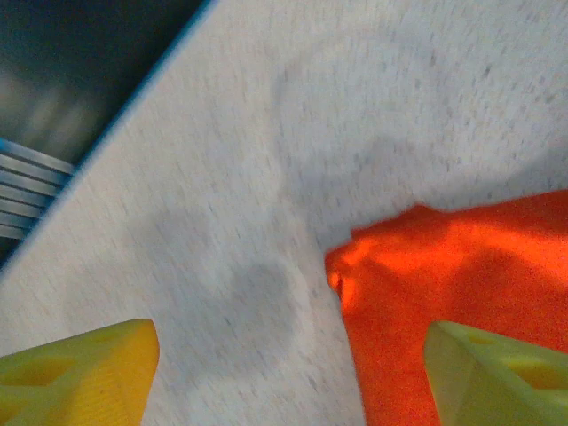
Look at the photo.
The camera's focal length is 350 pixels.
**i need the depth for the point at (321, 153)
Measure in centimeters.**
The depth is 28.2 cm.

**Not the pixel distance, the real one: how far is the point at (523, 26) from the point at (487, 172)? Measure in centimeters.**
Looks like 10.8 cm.

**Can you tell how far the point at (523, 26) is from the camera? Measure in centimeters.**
The point at (523, 26) sits about 23.8 cm away.

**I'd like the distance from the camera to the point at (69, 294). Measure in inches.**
Around 14.7 in.

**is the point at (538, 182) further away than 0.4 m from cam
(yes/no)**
No.

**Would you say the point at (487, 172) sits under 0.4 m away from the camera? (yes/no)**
Yes.

